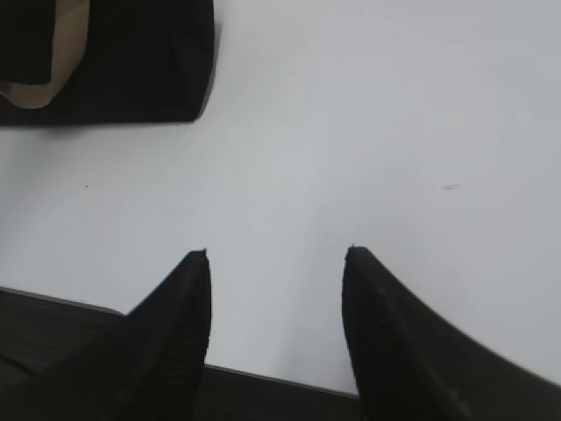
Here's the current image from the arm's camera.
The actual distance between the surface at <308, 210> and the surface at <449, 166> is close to 13.4 centimetres.
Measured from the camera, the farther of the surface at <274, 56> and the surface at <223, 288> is the surface at <274, 56>.
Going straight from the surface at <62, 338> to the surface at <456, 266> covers 30.5 centimetres.
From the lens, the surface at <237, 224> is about 36.6 centimetres away.
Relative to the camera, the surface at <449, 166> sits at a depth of 38.6 centimetres.
